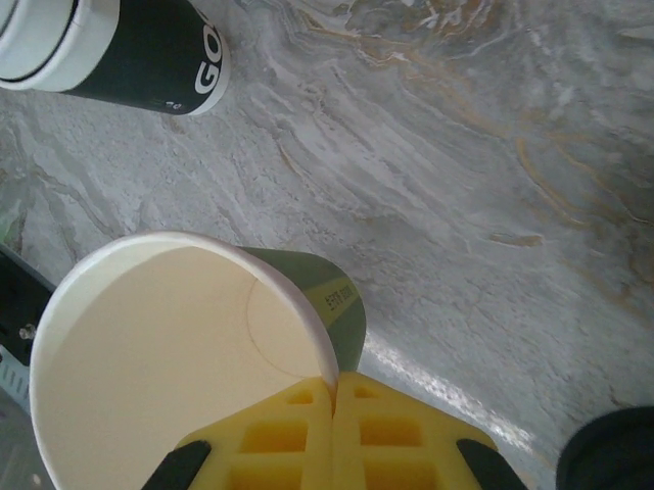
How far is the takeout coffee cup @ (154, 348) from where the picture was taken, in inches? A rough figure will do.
Estimated at 5 in.
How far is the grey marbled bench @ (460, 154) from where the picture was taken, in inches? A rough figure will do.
Estimated at 8 in.
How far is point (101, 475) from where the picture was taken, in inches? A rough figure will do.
Estimated at 5 in.
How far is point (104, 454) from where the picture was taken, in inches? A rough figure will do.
Estimated at 5 in.
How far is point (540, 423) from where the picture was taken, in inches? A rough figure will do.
Estimated at 8 in.
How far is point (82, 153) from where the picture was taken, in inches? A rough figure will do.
Estimated at 12 in.
